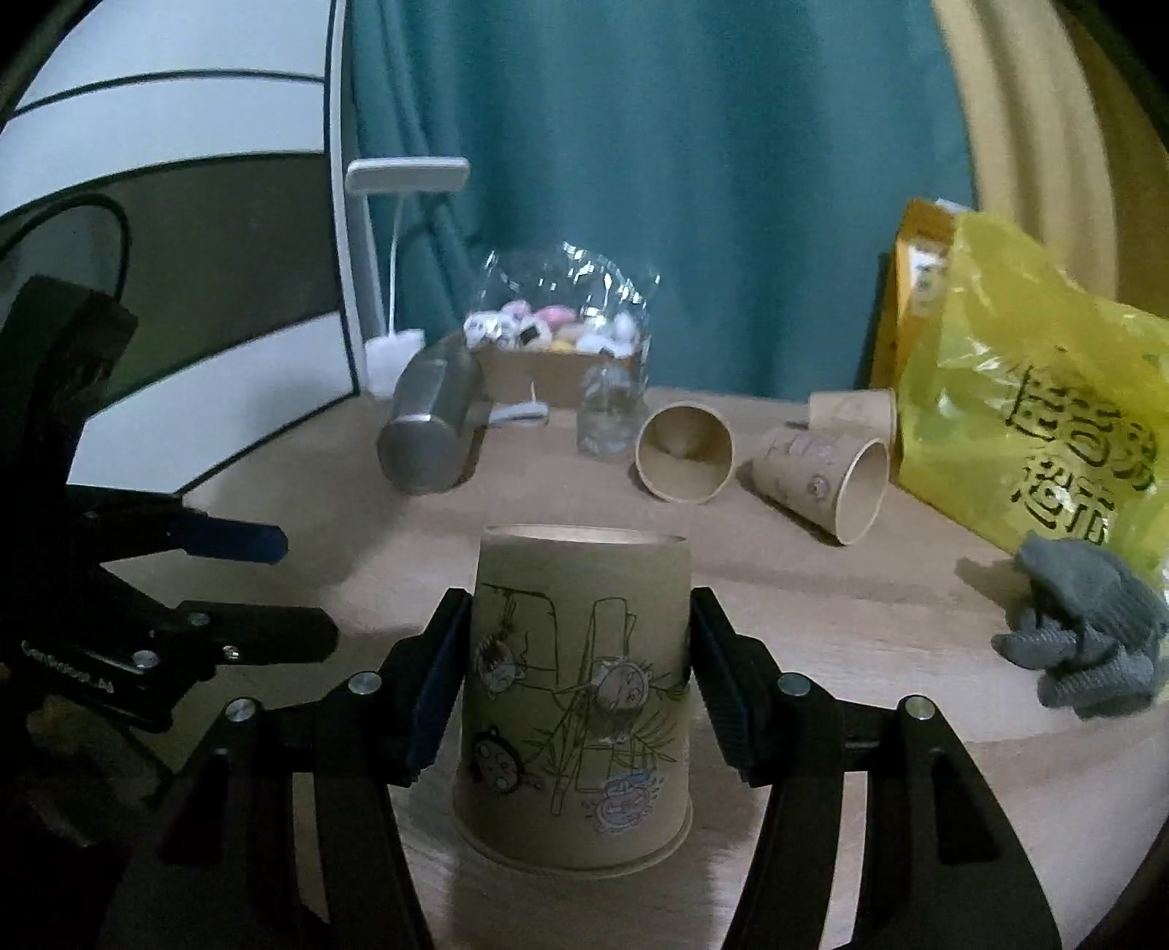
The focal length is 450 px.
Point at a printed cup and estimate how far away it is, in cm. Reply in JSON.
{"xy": [684, 457], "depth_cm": 35.6}
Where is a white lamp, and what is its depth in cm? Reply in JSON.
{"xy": [367, 176], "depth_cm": 38.2}
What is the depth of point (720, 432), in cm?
30.6
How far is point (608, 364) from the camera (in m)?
0.45
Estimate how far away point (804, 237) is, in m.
0.40
